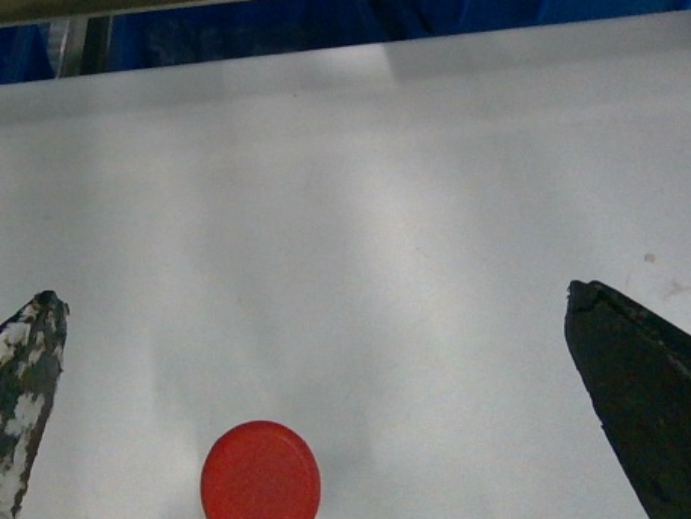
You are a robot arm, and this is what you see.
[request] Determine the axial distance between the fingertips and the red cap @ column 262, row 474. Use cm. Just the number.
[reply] 4.1
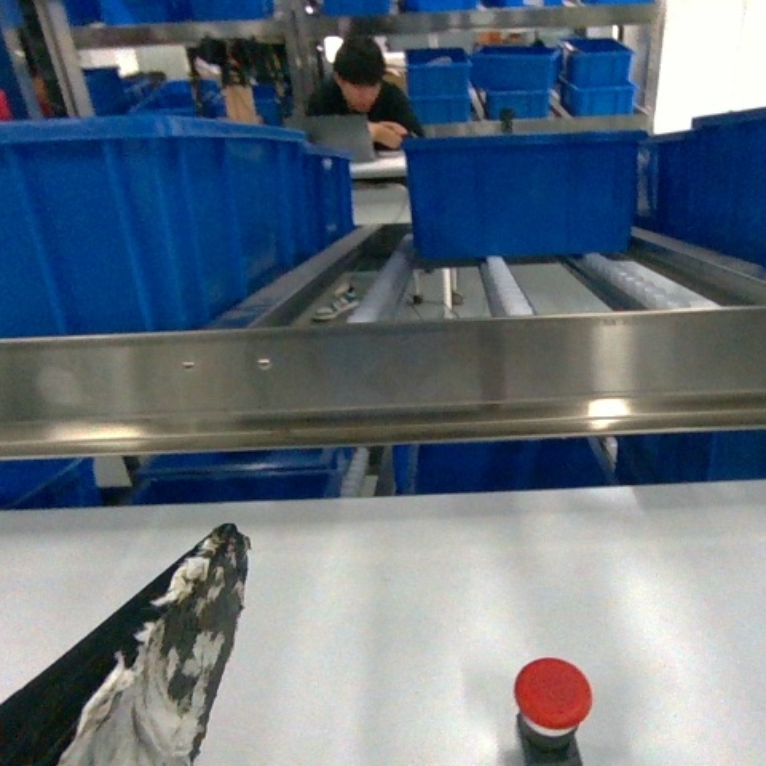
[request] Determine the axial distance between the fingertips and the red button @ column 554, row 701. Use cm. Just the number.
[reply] 12.0
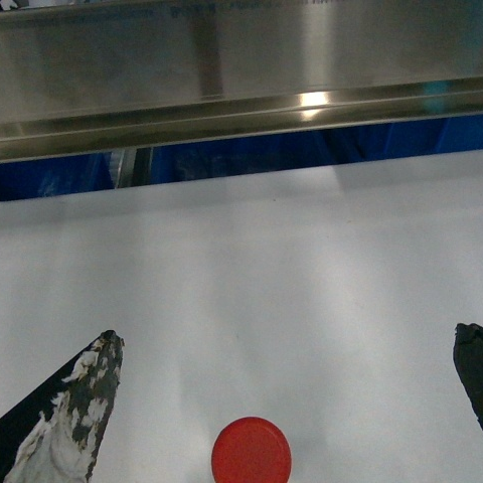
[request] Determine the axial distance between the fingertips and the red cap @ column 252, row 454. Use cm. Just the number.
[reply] 3.9
